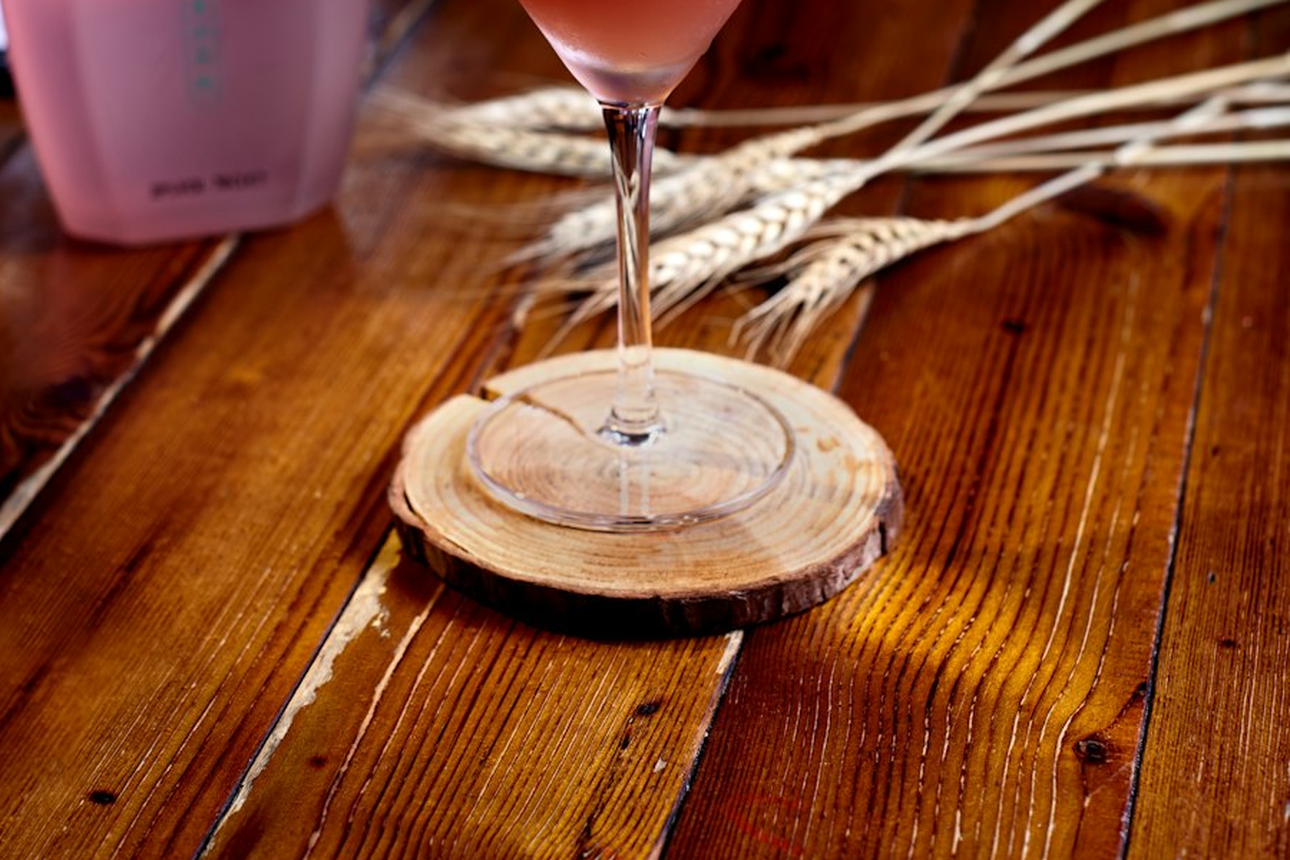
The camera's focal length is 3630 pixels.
Operator: Looking at this picture, how long is the tree slice coaster @ (x=657, y=564), in m? A rough figure will do.
Robot: 0.11 m
